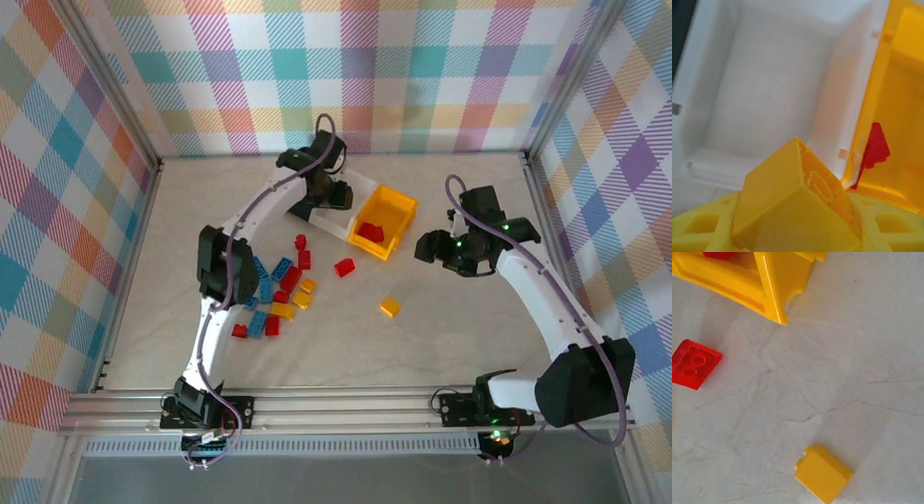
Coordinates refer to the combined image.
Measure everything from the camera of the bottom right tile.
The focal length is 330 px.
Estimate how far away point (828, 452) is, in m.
0.272
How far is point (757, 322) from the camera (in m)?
0.284
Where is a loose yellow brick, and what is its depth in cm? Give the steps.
Pixel: (823, 473)
Edges: (802, 456), (842, 490)
Size in pixels = sqrt((842 - 802)^2 + (490 - 456)^2) = 52 px
Real size ≈ 4.1 cm
Distance = focal length * real size / size in pixels = 330 * 4.1 / 52 = 26.0 cm
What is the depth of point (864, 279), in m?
0.237
